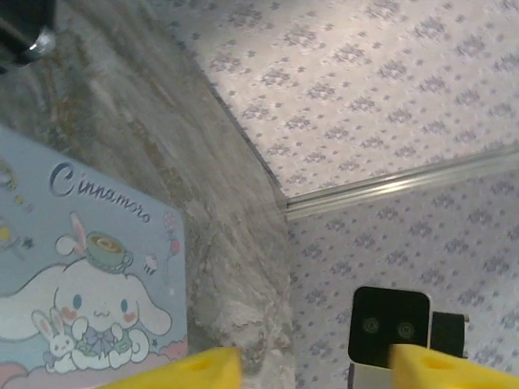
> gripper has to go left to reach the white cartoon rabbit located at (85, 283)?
Yes
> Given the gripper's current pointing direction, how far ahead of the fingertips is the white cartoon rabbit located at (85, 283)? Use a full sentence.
Along the gripper's pointing direction, the white cartoon rabbit located at (85, 283) lies ahead of the fingertips by 0.106 meters.
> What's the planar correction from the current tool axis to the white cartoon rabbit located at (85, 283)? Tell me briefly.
Shift 0.129 meters to the left and 0.049 meters down.
